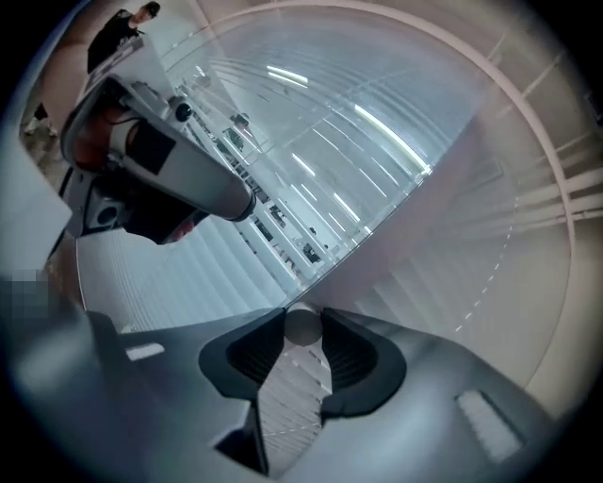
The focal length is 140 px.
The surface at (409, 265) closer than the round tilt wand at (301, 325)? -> No.
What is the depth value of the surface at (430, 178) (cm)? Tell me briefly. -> About 10.0 cm.
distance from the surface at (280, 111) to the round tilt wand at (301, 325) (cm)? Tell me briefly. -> ~25.8 cm
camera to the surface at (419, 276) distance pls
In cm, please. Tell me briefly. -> I'd estimate 13.1 cm.
